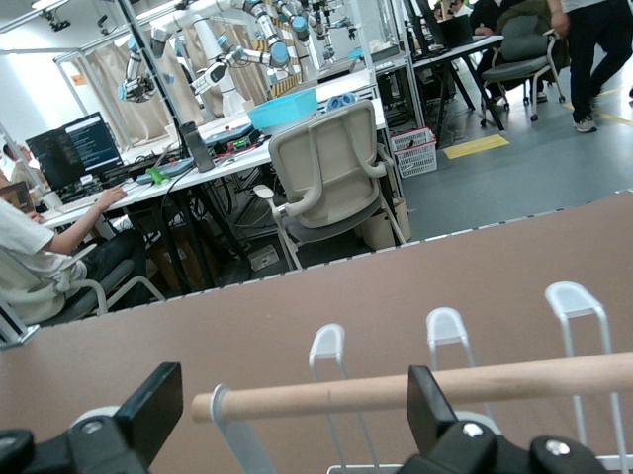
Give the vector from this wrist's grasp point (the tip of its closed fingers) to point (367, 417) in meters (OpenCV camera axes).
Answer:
(0.054, 0.098, 0.183)

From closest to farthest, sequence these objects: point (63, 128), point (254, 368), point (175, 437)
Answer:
point (175, 437) < point (254, 368) < point (63, 128)

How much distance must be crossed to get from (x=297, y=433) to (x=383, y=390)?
0.236m

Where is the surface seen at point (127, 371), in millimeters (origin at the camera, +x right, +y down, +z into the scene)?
(-273, 185, 539)

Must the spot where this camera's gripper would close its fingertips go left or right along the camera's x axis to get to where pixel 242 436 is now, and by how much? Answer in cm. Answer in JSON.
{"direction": "left", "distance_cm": 2.8}

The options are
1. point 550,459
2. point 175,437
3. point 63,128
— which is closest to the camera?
point 550,459

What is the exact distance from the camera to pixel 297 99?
1908mm

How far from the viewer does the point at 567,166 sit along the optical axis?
7.504ft

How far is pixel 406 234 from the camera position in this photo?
81.65 inches

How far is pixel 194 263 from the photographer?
235.4 centimetres

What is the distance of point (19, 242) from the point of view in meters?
1.470

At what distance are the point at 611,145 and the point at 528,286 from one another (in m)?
2.551

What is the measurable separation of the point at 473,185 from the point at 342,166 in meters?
1.358

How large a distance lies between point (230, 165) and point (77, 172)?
116.1cm

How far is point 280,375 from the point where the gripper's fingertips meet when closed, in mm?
287

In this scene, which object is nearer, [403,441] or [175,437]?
[403,441]

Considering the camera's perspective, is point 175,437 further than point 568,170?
No

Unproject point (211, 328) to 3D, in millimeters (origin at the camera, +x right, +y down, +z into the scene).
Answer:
(-161, 130, 570)

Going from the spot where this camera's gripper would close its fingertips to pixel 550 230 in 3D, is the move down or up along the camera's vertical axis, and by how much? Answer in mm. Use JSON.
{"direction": "up", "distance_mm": 77}

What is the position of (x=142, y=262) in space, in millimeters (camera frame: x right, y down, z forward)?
(-976, 116, 2109)

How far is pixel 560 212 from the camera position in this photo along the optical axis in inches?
21.11

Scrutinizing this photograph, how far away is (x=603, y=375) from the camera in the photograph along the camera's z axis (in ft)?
0.451

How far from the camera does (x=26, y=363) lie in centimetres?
65.9

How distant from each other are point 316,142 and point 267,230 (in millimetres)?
1202

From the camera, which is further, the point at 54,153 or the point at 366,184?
the point at 54,153

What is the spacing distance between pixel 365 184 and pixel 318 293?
1.084m

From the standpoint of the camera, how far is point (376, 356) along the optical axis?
1.358 ft
